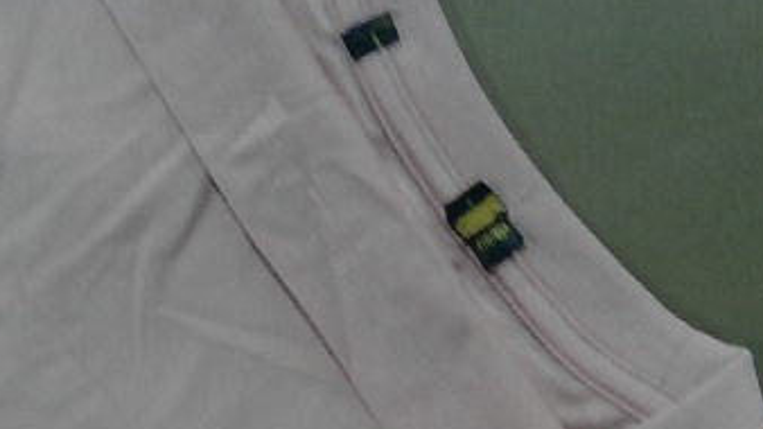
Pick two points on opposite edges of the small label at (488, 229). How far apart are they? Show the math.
True span ~ 1.7 cm
Edge pixels: (463, 195), (507, 255)
Span in the image = sqrt((507 - 463)**2 + (255 - 195)**2) = 74 px
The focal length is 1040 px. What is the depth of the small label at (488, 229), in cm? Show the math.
Depth = focal length * true span / span in the image = 1040 * 1.7 / 74 = 23.9 cm
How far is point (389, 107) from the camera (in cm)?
24.3
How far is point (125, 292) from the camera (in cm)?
25.6
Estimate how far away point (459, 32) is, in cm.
24.1
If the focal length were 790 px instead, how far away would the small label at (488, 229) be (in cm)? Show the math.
Depth = focal length * true span / span in the image = 790 * 1.7 / 74 = 18.1 cm
